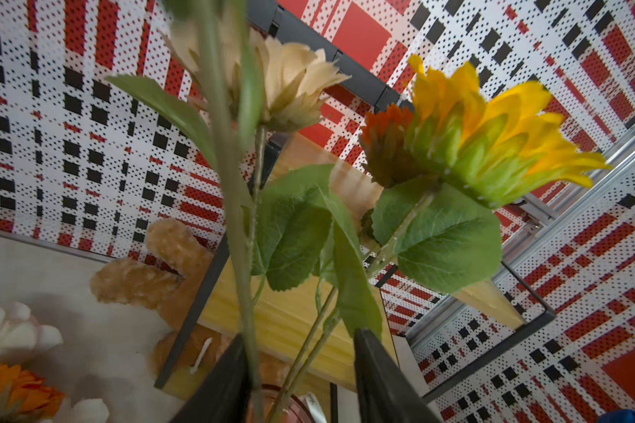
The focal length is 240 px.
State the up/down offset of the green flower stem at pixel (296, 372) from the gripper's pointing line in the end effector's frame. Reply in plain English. Looks like 10.6 centimetres down.
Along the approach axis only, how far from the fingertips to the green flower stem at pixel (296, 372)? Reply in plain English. 5.2 centimetres more.
